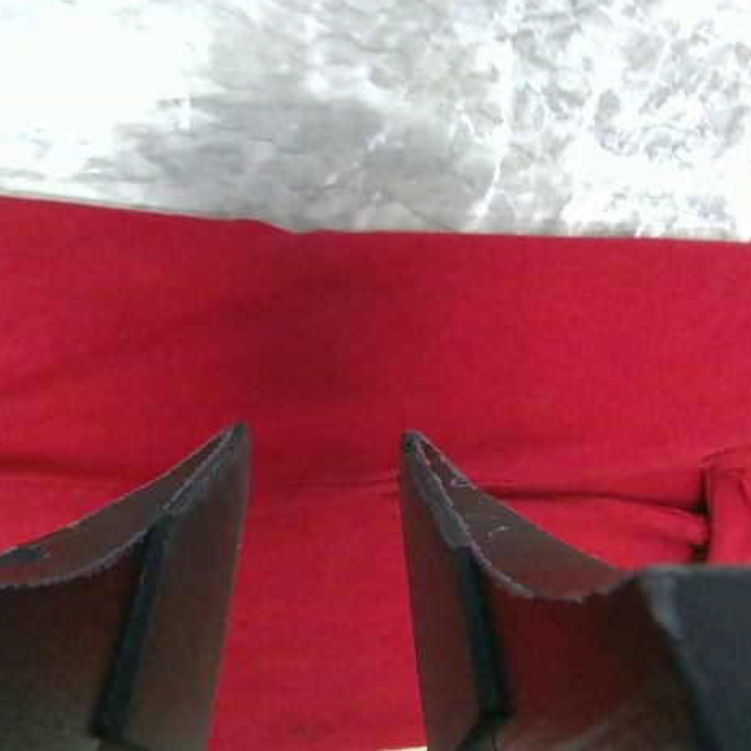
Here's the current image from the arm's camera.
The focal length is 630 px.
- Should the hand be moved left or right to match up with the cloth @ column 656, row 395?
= right
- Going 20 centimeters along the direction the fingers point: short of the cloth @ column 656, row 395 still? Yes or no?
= No
